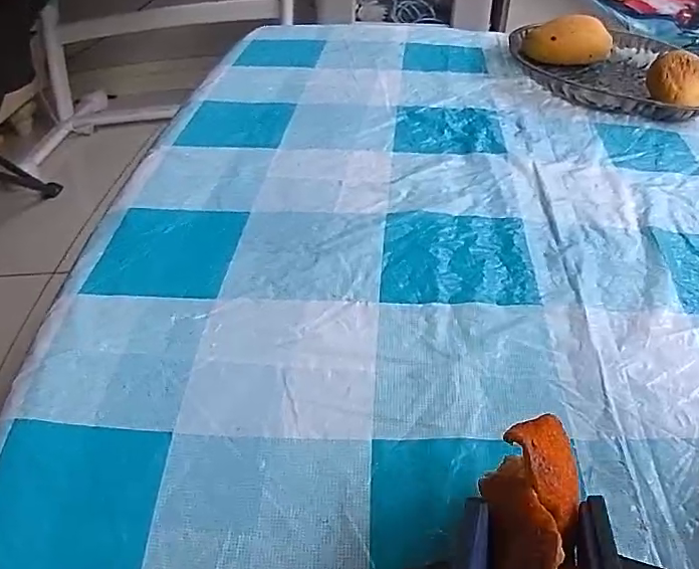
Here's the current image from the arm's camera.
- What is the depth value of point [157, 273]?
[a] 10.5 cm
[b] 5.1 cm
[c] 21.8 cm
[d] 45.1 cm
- [c]
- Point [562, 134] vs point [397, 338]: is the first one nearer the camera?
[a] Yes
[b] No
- [b]
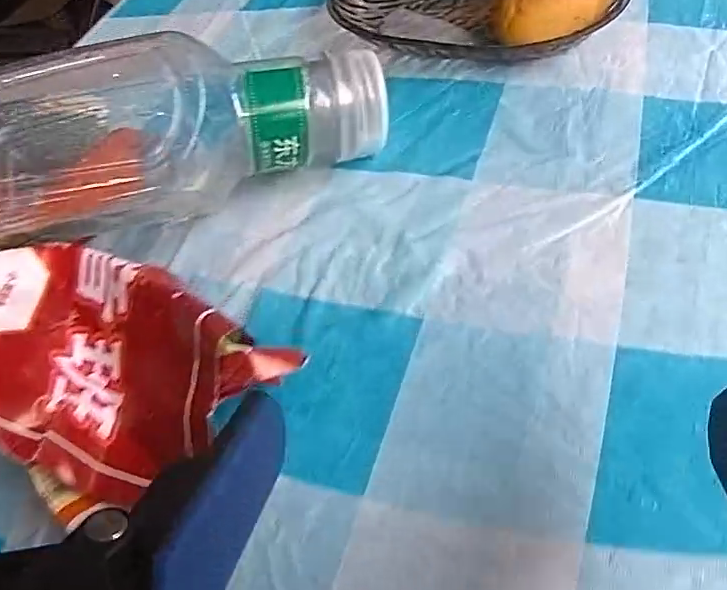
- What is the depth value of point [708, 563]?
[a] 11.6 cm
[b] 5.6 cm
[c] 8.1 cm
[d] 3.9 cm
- [a]
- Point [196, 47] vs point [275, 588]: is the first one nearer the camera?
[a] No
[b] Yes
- [a]
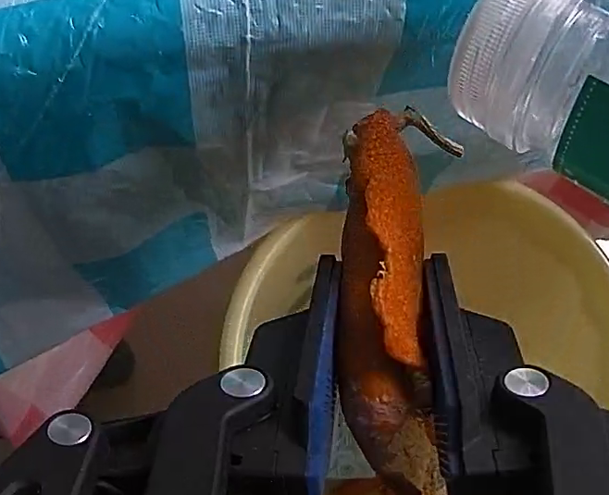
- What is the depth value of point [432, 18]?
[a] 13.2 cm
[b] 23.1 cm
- [a]
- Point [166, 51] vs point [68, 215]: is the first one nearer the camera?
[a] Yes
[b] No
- [a]
